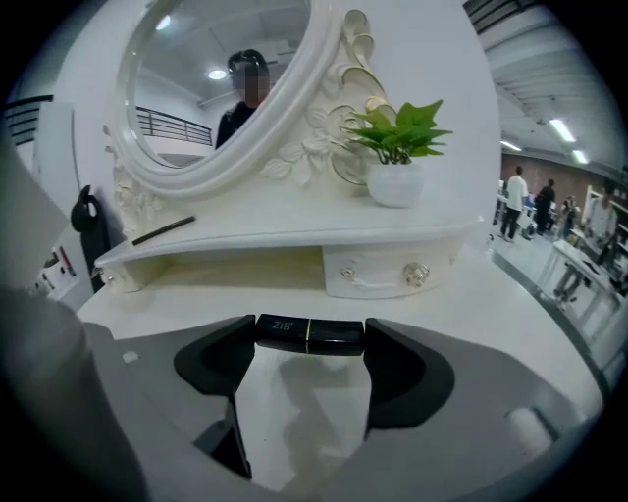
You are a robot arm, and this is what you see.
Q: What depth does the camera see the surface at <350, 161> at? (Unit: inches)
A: 7.2 inches, roughly.
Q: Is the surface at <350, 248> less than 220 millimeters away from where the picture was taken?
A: yep
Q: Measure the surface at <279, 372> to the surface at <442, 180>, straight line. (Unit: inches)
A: The distance is about 12.4 inches.
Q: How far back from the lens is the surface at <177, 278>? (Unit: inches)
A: Roughly 9.1 inches from the viewpoint.
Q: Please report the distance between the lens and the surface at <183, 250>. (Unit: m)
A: Its depth is about 0.137 meters.
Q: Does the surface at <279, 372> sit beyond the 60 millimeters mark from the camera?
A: yep
